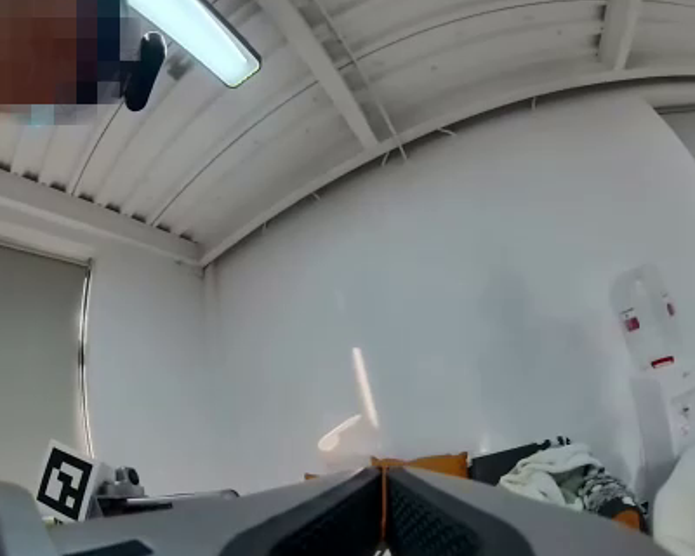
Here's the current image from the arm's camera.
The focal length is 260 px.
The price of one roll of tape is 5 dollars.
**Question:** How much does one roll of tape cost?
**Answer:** One roll of tape costs 5 dollars.

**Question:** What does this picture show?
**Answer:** It shows a wide-angle view looking up at the white walls and ridged ceiling of a room, with a lit lamp overhead and a few items such as orange cushion-like objects and crumpled fabric along the bottom.

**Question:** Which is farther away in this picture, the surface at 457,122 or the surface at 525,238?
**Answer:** The surface at 457,122

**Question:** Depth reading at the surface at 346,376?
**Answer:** ~1.55m

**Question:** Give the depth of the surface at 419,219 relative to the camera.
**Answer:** ~1.65m

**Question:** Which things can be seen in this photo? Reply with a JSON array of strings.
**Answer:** ["ceiling light", "white wall", "ridged ceiling", "ceiling beams", "black-and-white square marker", "orange cushion-like object", "crumpled fabric", "grey panel on the left", "white wall fixture with red marks", "black gripper fingers"]

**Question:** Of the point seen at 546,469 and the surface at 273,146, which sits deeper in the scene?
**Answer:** The surface at 273,146

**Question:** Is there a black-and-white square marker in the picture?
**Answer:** Yes, there is a black-and-white square marker at the lower left.

